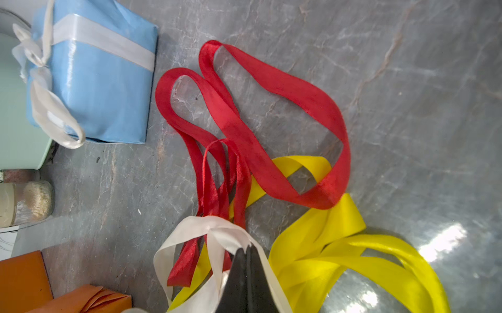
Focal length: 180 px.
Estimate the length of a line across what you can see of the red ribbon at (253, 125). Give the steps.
Real size ≈ 14.3 cm
Endpoints: (179, 133), (342, 117)
Size in pixels = √((342 - 179)² + (133 - 117)²) = 164 px
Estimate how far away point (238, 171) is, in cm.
14.4
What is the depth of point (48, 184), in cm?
37.9
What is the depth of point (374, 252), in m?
0.106
